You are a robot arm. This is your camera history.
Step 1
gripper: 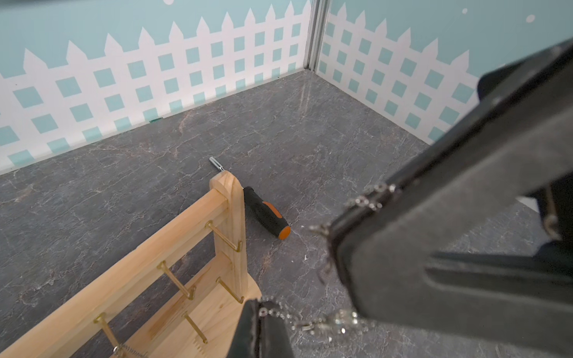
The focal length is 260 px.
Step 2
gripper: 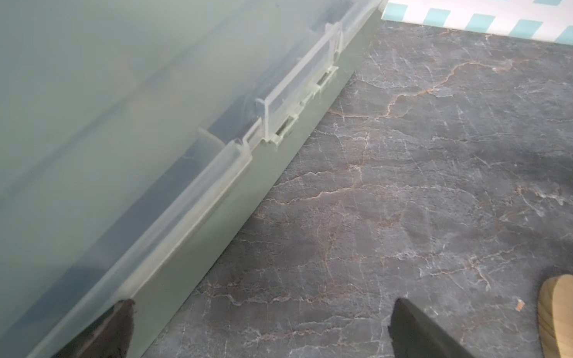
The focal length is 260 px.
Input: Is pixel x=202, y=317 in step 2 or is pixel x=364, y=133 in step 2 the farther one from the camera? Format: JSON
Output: {"answer": "pixel x=364, y=133 in step 2"}
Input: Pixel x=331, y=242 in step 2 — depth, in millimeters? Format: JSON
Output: {"answer_mm": 220}
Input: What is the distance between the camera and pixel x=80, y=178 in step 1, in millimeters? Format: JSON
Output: {"answer_mm": 402}
